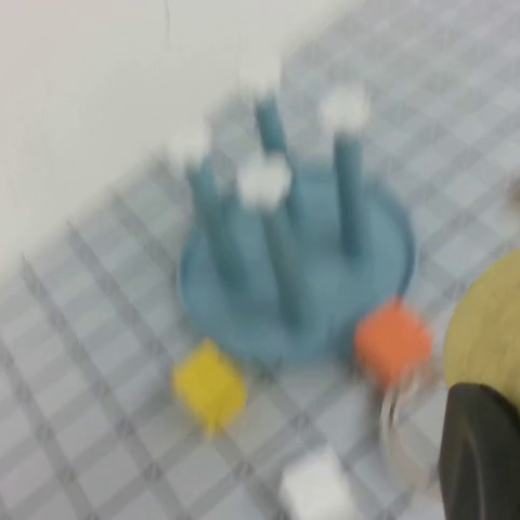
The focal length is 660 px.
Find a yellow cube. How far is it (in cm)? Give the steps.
Pixel: (208, 384)
Opposite edges: (188, 357), (233, 417)
Size in pixels = sqrt((233 - 188)^2 + (417 - 357)^2) = 75 px
Physical size: about 5.4 cm
Distance from the camera = focal length * physical size / size in pixels = 660 * 5.4 / 75 = 47.5 cm
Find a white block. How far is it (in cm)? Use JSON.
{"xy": [313, 490], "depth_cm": 38.6}
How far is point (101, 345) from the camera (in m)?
0.517
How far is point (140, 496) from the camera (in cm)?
43.6
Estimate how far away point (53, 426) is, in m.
0.482
